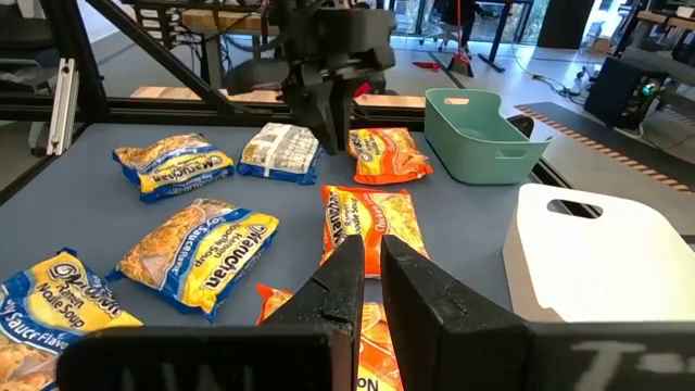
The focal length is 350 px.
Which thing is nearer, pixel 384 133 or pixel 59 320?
pixel 59 320

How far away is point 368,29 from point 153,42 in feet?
1.36

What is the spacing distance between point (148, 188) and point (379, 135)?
0.33 m

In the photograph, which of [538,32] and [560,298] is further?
[538,32]

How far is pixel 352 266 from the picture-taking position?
8.2cm

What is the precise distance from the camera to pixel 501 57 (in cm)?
463.2

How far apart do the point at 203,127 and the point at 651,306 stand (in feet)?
2.09

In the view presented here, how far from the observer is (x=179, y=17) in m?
1.45

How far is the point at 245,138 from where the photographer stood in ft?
1.93

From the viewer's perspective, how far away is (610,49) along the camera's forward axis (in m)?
3.35

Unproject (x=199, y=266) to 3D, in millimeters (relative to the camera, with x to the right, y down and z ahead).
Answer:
(-131, 65, 318)

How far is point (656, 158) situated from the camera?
2.61m

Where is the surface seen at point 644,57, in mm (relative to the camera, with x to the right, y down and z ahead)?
(2569, -1173, 3005)

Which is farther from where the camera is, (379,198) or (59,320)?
(379,198)

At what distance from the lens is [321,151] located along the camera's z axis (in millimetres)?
568

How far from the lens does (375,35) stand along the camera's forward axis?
29.7 cm

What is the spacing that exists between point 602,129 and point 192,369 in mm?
3748
